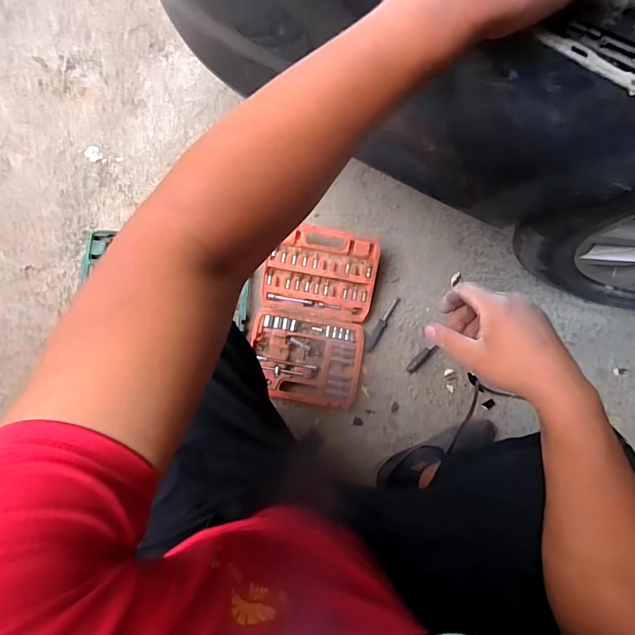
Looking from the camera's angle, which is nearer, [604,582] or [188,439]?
[604,582]

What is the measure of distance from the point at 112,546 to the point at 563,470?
37.4 cm

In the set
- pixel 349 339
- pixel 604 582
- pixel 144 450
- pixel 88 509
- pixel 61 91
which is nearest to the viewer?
pixel 88 509

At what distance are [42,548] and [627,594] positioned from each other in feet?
1.396

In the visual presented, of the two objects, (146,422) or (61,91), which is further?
(61,91)

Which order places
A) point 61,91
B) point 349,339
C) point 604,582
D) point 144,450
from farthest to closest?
1. point 61,91
2. point 349,339
3. point 604,582
4. point 144,450

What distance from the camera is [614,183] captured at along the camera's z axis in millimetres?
411

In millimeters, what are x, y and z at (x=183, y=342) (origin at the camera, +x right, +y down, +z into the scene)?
(-80, 15, 245)

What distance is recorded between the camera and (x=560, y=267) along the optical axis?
2.607 ft

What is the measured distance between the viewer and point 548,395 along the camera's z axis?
373mm

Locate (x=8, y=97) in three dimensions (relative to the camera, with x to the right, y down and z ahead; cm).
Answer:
(-78.7, -56.0, 104.1)

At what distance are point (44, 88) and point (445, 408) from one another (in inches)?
49.92

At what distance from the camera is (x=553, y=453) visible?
15.10 inches

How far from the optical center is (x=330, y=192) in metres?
0.976

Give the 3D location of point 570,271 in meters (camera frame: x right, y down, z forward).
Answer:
(0.504, -0.093, 0.816)

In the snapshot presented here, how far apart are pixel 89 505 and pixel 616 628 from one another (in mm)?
414

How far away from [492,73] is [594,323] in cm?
78.3

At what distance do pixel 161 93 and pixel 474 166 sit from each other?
889mm

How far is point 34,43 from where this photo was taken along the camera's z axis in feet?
3.474

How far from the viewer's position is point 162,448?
0.228 meters

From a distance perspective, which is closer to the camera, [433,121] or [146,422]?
[146,422]

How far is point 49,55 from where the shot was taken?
105.3 cm

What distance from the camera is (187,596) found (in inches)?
8.44
